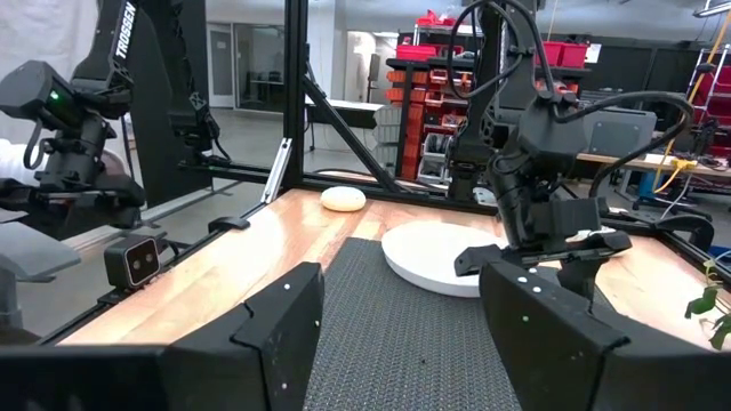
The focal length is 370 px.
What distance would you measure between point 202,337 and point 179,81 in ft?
2.449

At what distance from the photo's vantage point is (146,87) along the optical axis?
229.7 centimetres

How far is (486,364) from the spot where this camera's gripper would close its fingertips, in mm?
281

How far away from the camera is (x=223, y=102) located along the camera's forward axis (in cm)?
470.4

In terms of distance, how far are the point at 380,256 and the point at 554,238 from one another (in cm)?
23.4

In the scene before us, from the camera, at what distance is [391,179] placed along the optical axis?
77.1cm

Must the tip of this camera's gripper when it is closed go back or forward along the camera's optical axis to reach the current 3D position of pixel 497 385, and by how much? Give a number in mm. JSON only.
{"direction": "forward", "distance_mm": 209}

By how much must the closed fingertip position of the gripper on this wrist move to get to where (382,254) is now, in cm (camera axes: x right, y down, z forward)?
(1.1, 4.7, 42.9)

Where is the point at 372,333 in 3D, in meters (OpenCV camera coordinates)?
(0.006, 0.125, 0.371)

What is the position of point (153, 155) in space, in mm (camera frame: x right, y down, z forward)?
(-1398, -345, 2431)

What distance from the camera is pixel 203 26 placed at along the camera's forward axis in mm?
2709

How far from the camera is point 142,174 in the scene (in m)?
2.370

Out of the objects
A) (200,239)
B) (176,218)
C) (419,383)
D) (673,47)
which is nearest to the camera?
(419,383)

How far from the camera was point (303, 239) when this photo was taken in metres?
0.566

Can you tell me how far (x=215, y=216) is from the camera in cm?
268.5

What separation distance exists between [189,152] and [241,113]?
13.848 feet

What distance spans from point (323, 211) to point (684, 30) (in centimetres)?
437.6

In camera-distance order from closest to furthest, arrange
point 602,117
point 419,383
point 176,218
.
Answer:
1. point 419,383
2. point 602,117
3. point 176,218

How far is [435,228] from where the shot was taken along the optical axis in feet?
1.917

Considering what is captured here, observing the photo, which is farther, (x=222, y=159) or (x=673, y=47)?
(x=673, y=47)

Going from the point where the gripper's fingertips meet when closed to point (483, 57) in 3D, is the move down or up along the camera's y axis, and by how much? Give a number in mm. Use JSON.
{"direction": "up", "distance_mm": 264}

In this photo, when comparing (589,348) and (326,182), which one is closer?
(589,348)

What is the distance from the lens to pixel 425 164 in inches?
96.28

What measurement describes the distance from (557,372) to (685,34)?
471.6 centimetres

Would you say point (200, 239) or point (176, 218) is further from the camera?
point (176, 218)

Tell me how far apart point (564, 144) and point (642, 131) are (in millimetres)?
2099

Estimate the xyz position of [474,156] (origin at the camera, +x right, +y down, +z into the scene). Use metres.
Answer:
(0.205, -0.098, 0.709)
